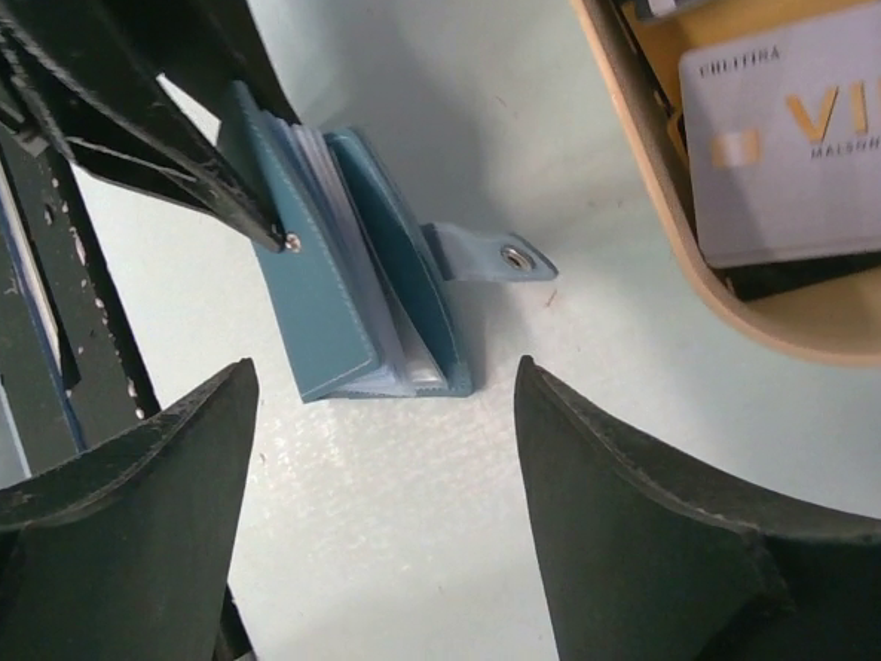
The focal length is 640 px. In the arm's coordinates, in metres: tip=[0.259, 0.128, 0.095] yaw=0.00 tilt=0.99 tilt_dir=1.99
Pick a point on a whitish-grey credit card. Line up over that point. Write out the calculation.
Whitish-grey credit card: pixel (855, 128)
Going straight down, the gripper lands at: (515, 349)
Gap right in the picture ≈ 0.094 m
Gap up in the picture ≈ 0.059 m
Picture right, in the arm's axes = (cos(yaw), sin(yaw)) = (cos(0.00), sin(0.00)) = (1.000, 0.000)
Picture up, in the arm's axes = (-sin(yaw), cos(yaw)) = (0.000, 1.000)
Move = gap right × picture right + gap up × picture up = 0.094 × (1.000, 0.000) + 0.059 × (0.000, 1.000) = (0.094, 0.059) m
Target = tip + move = (0.259, 0.128) + (0.094, 0.059) = (0.353, 0.187) m
Distance to move = √(0.094² + 0.059²) = 0.111 m
Lined up to begin with (within 0.02 m)? 0.111 ≥ 0.02, so no
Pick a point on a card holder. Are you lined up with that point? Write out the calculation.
Card holder: pixel (349, 282)
Going straight down, the gripper lands at: (515, 349)
Gap right in the picture ≈ -0.039 m
Gap up in the picture ≈ 0.023 m
Picture right, in the arm's axes = (cos(yaw), sin(yaw)) = (cos(0.00), sin(0.00)) = (1.000, 0.000)
Picture up, in the arm's axes = (-sin(yaw), cos(yaw)) = (0.000, 1.000)
Move = gap right × picture right + gap up × picture up = -0.039 × (1.000, 0.000) + 0.023 × (0.000, 1.000) = (-0.039, 0.023) m
Target = tip + move = (0.259, 0.128) + (-0.039, 0.023) = (0.220, 0.151) m
Distance to move = √((-0.039)² + 0.023²) = 0.045 m
Lined up (within 0.02 m)? 0.045 ≥ 0.02, so no
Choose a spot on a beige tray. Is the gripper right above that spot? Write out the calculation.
Beige tray: pixel (704, 296)
Going straight down, the gripper lands at: (515, 349)
Gap right in the picture ≈ 0.064 m
Gap up in the picture ≈ 0.019 m
Picture right, in the arm's axes = (cos(yaw), sin(yaw)) = (cos(0.00), sin(0.00)) = (1.000, 0.000)
Picture up, in the arm's axes = (-sin(yaw), cos(yaw)) = (0.000, 1.000)
Move = gap right × picture right + gap up × picture up = 0.064 × (1.000, 0.000) + 0.019 × (0.000, 1.000) = (0.064, 0.019) m
Target = tip + move = (0.259, 0.128) + (0.064, 0.019) = (0.323, 0.147) m
Distance to move = √(0.064² + 0.019²) = 0.067 m
Lined up (within 0.02 m)? 0.067 ≥ 0.02, so no
